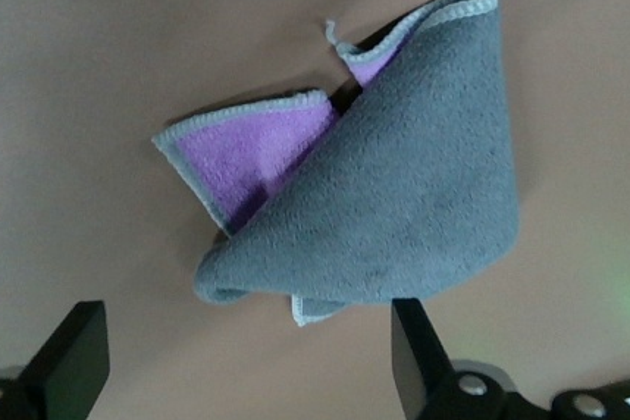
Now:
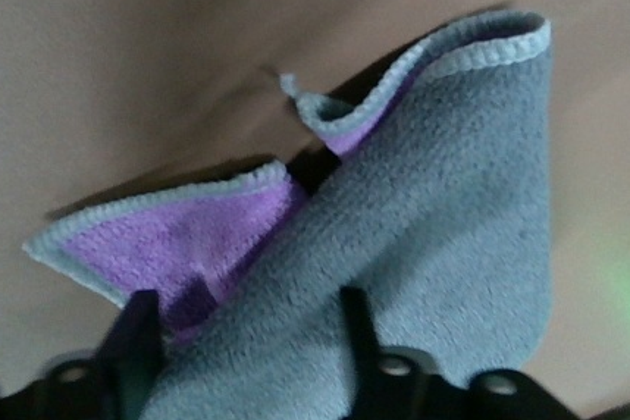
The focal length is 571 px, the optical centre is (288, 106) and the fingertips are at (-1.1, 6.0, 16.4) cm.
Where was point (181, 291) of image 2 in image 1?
[247, 195]
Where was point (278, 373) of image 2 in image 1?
[318, 244]
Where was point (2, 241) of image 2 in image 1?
[138, 137]
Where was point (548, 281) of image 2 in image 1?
[513, 195]
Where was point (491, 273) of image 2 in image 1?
[471, 183]
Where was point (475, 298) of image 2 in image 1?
[459, 201]
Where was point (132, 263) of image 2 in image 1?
[217, 166]
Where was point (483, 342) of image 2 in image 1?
[466, 237]
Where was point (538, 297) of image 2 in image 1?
[506, 206]
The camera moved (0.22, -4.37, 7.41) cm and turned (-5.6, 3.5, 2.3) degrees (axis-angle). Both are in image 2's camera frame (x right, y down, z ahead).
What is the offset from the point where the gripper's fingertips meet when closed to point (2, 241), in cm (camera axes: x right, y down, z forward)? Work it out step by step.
Match in image 1: (138, 137)
Lens distortion: small
With the camera's turn undone = (138, 137) rotated by (5.6, -3.5, -2.3) degrees = (100, 88)
Disparity in y = 88 − 241 = -153 px
Pixels from centre = 88 − 106 = -18 px
Depth = (focal length × move down − pixels from centre × move ahead) / disparity = (571 × (-4.37) − (-18) × 7.41) / (-153) = (-2495.27 − (-133.38)) / (-153) = -2361.89 / (-153) = 15.4 cm
Right of the camera = (x − centre x) × depth / focal length = (2 − 288) × 15.4 / 571 = -7.7 cm
Down from the camera = (y − centre y) × depth / focal length = (241 − 106) × 15.4 / 571 = 3.6 cm
From the fingertips = (right, down, depth) − fingertips = (-7.7, 3.6, 15.4) − (-1.1, 6.0, 16.4) = (-6.6, -2.4, -1.0) cm
Between the fingers? no
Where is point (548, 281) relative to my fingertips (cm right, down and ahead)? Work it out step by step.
Match in image 1: (513, 195)
Lens distortion: small
With the camera's turn undone = (513, 195) rotated by (5.6, -3.5, -2.3) degrees = (474, 129)
Disparity in y = 129 − 281 = -152 px
Pixels from centre = 129 − 106 = 23 px
Depth = (focal length × move down − pixels from centre × move ahead) / disparity = (571 × (-4.37) − 23 × 7.41) / (-152) = (-2495.27 − 170.43) / (-152) = -2665.7 / (-152) = 17.5 cm
Right of the camera = (x − centre x) × depth / focal length = (548 − 288) × 17.5 / 571 = 8.0 cm
Down from the camera = (y − centre y) × depth / focal length = (281 − 106) × 17.5 / 571 = 5.4 cm
From the fingertips = (right, down, depth) − fingertips = (8.0, 5.4, 17.5) − (-1.1, 6.0, 16.4) = (9.1, -0.6, 1.1) cm
Between the fingers? no
